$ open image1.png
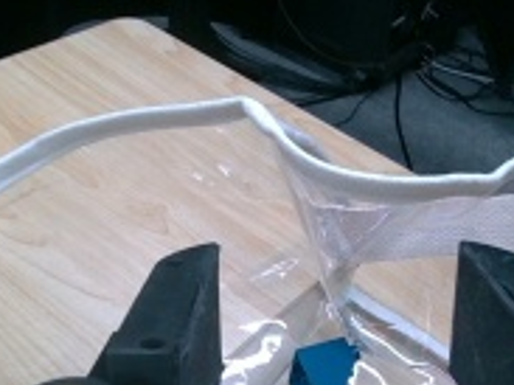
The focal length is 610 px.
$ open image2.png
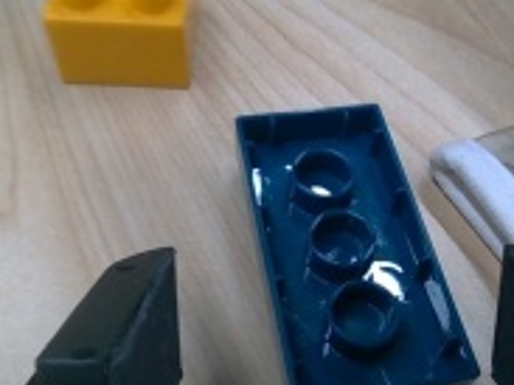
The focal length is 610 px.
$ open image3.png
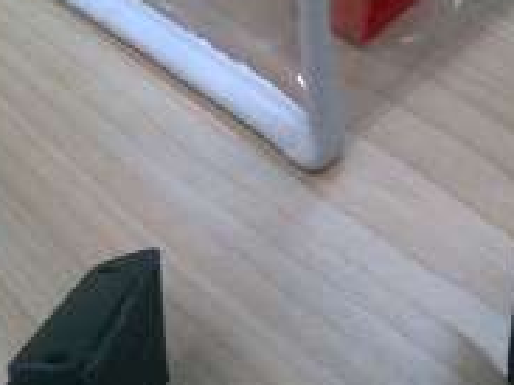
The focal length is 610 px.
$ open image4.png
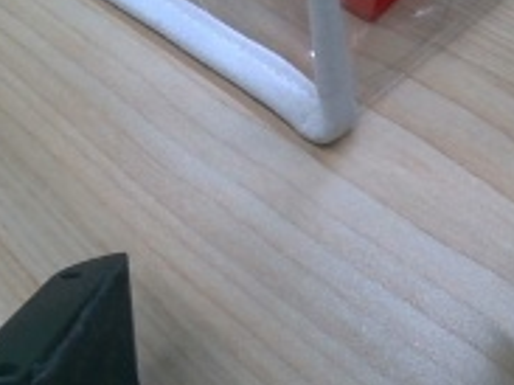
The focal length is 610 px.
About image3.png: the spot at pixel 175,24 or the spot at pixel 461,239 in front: The spot at pixel 461,239
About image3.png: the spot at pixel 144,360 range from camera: 0.08 meters
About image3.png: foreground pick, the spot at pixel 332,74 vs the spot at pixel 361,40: The spot at pixel 332,74
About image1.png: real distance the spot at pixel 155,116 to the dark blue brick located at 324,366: 0.16 meters
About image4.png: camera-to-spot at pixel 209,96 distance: 0.14 meters
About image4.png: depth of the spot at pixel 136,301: 0.11 meters
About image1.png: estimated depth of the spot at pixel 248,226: 0.42 meters
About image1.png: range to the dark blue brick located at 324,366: 0.30 meters
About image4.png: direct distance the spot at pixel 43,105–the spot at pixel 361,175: 0.07 meters
